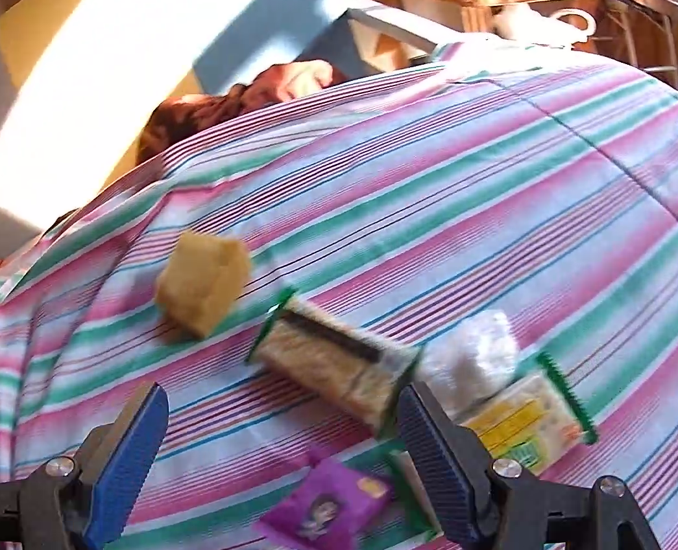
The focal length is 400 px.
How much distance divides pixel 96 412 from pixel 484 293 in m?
0.29

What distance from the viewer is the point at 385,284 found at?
0.28 metres

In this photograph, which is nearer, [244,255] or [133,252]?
[244,255]

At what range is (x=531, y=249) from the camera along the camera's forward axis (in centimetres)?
26.8

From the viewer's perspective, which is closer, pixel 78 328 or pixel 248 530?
pixel 248 530

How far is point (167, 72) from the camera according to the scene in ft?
2.37

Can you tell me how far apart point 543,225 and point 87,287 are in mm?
411

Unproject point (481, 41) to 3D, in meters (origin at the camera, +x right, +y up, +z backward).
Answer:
(0.233, 0.356, -0.513)

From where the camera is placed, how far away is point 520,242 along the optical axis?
0.903 feet

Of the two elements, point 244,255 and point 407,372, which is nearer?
point 407,372

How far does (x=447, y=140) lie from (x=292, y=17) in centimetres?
60.1

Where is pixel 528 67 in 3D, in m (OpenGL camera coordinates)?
(0.269, 0.279, -0.448)

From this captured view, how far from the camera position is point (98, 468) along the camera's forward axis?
0.07m

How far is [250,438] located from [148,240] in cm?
21.1

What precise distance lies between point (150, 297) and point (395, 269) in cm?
20.3

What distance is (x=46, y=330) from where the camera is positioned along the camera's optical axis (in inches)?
12.10

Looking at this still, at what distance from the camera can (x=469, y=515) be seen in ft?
0.22

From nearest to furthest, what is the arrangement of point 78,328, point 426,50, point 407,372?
1. point 407,372
2. point 78,328
3. point 426,50

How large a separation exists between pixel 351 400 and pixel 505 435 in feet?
0.28

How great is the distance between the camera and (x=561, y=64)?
43.7 centimetres

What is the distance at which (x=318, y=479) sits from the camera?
176 millimetres

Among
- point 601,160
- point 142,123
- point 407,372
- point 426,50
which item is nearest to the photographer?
point 407,372

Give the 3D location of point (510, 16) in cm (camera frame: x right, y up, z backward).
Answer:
(43.8, 61.5, -75.1)
